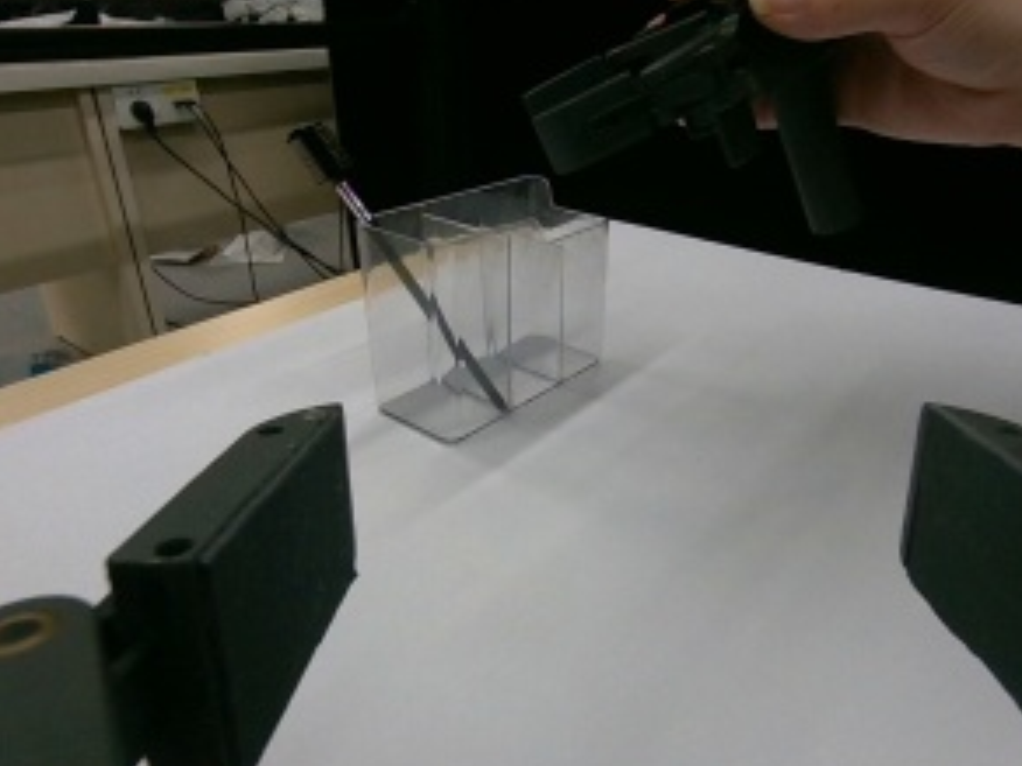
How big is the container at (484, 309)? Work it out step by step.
Physical size: about 12.3 cm
Opposite edges: (478, 191), (501, 417)
Size in the image = sqrt((501 - 478)^2 + (417 - 191)^2) = 227 px
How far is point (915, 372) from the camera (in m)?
0.458
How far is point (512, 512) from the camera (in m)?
0.326
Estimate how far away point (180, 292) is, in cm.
183.7
